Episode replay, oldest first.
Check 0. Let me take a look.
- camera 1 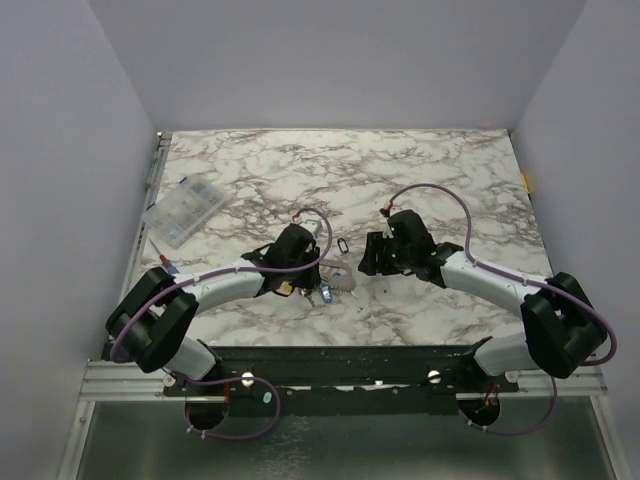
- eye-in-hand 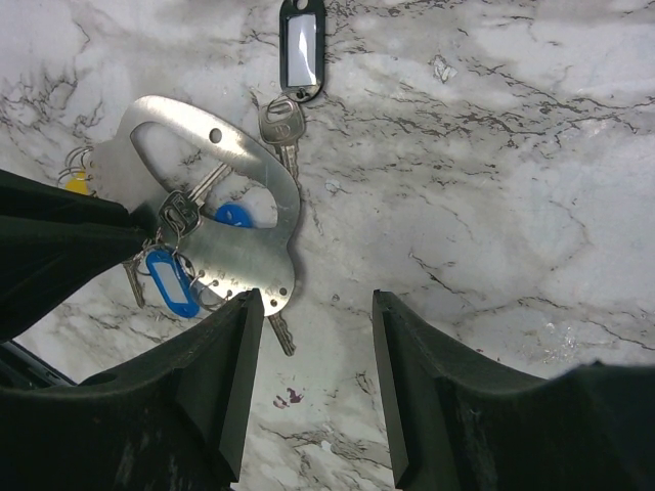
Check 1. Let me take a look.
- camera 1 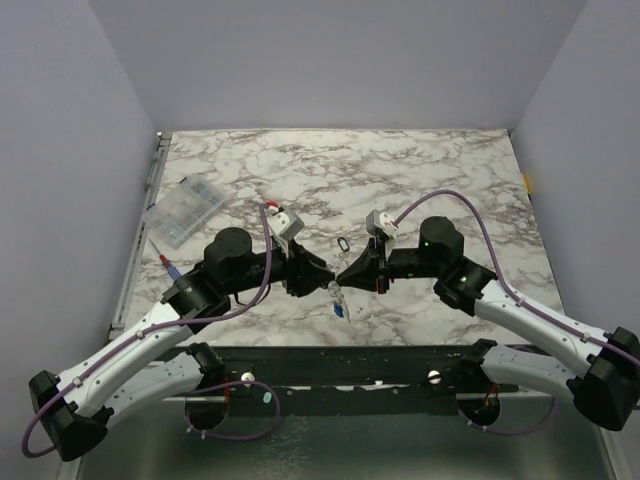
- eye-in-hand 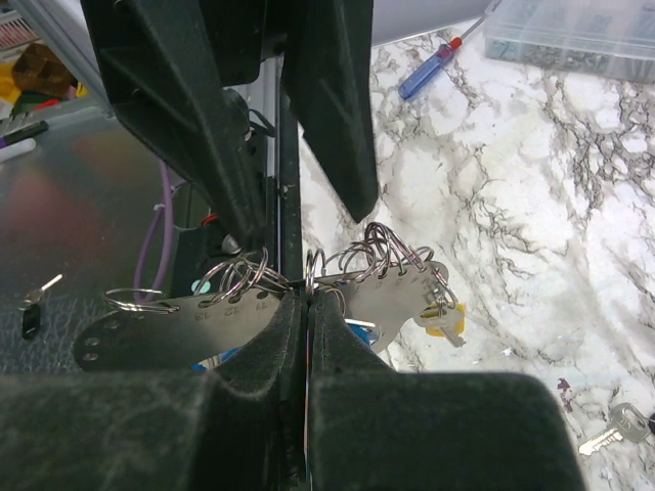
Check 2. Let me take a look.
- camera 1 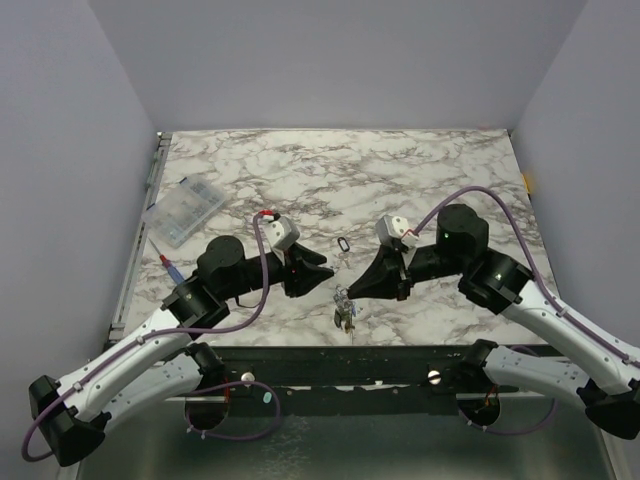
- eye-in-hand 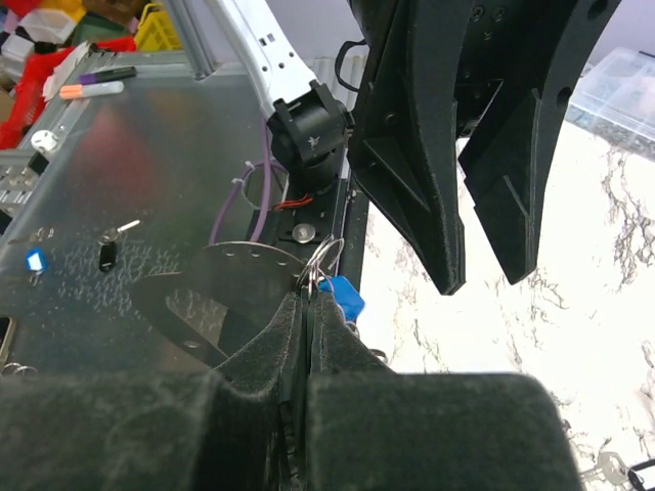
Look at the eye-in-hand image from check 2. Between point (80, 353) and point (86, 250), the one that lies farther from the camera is point (86, 250).
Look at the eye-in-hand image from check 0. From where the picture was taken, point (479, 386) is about 6.2 cm away.
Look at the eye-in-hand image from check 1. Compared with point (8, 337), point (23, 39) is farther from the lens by 141.5 cm.
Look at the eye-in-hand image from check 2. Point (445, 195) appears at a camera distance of 16.3 cm.
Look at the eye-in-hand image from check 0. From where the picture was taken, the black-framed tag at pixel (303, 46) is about 18.0 cm away.
